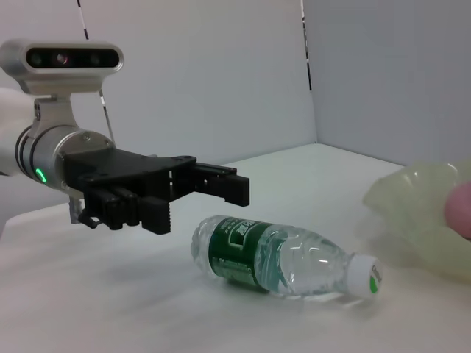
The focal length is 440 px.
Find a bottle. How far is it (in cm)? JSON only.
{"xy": [287, 260], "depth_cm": 36.9}
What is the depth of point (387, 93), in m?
0.690
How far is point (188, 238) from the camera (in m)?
0.550
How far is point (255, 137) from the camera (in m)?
0.884
